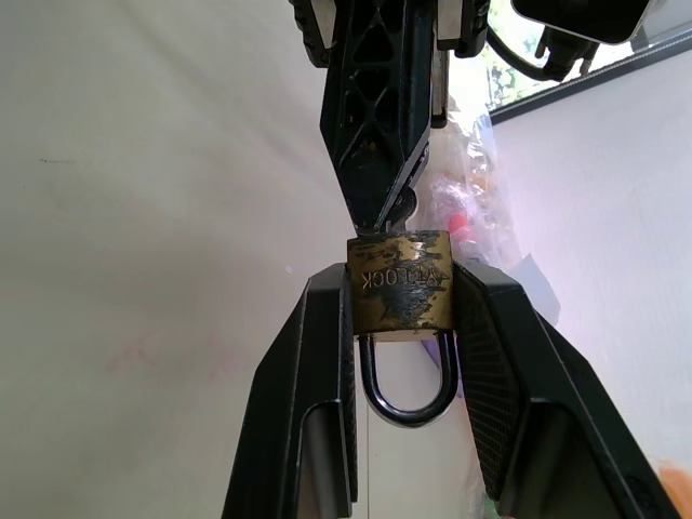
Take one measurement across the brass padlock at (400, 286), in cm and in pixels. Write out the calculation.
Real size ≈ 2.1 cm
Edges: (396, 234), (404, 330)
Size in pixels = √((404 - 396)² + (330 - 234)²) = 96 px
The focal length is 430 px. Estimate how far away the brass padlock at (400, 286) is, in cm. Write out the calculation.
Depth = focal length · real size / size in pixels = 430 · 2.1 / 96 = 9.4 cm
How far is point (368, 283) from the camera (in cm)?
9.3
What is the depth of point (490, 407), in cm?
6.9
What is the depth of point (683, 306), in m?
0.620
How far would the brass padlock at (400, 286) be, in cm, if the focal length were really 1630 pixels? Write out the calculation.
Depth = focal length · real size / size in pixels = 1630 · 2.1 / 96 = 35.7 cm
